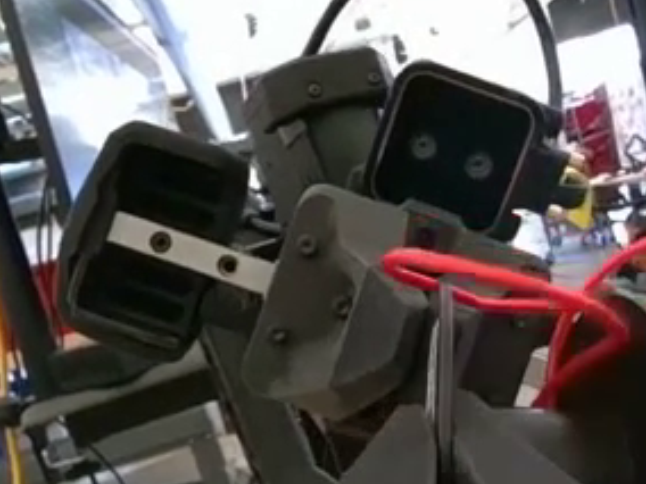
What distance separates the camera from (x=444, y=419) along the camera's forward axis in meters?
0.093

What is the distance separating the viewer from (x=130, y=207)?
22.3 centimetres

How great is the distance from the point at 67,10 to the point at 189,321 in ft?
2.705

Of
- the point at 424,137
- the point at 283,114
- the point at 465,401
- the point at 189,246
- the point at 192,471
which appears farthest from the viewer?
the point at 192,471

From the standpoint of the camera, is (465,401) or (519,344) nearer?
(465,401)

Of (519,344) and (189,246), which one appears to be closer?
(519,344)

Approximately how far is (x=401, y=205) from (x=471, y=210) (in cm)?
3.1

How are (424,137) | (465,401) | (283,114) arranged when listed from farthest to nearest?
(283,114) > (424,137) > (465,401)

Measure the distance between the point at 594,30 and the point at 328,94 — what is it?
448.9 centimetres

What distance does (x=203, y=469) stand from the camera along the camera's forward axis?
203.6 centimetres

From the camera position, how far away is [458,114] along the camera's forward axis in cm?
23.4

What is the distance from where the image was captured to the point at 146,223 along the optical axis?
21.7 centimetres

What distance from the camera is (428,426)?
92 mm

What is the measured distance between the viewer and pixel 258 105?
303 millimetres

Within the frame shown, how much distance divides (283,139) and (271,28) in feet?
14.284

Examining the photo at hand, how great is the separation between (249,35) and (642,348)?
454.8 centimetres

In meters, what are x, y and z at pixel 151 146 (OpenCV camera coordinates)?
(-0.048, -0.027, 0.217)

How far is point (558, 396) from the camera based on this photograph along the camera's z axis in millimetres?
140

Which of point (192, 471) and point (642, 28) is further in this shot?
point (192, 471)

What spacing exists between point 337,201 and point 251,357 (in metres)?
0.048

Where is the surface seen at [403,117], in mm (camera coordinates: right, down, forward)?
(26, -39, 236)

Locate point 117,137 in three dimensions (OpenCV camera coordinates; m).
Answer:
(-0.057, -0.029, 0.213)

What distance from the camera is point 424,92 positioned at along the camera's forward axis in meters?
0.234
